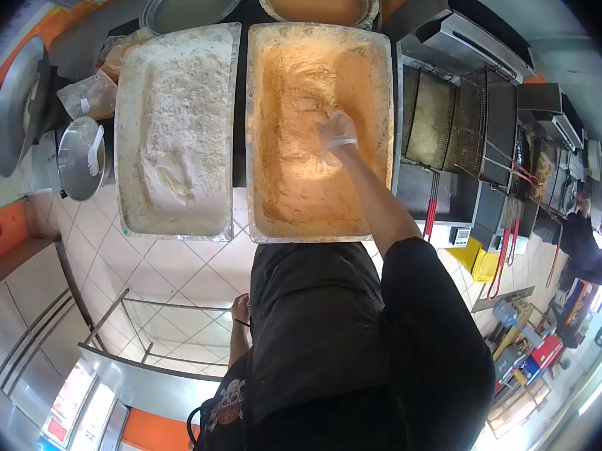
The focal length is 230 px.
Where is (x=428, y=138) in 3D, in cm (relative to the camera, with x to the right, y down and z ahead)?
(42.0, -28.9, 63.8)

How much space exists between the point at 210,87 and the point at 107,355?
105.60 inches

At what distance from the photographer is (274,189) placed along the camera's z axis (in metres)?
0.602

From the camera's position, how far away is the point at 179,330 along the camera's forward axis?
1.700 m

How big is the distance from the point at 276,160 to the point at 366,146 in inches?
9.47

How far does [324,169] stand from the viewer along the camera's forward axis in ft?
1.933

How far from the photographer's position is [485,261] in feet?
3.841

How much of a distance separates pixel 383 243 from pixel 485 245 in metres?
0.702

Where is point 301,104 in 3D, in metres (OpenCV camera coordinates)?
(0.003, -0.302, 0.523)

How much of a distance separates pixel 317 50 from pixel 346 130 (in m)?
0.256

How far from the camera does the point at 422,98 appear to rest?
1.904 ft

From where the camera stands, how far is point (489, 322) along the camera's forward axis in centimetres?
194.7

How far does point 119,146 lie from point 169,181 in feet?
0.562

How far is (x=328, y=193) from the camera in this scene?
0.620m

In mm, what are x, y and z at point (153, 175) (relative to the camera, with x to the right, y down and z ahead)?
(-403, -143, 532)

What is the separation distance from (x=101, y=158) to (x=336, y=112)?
2.203 ft

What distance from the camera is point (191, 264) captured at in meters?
1.533

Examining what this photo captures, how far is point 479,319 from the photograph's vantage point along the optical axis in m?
2.053
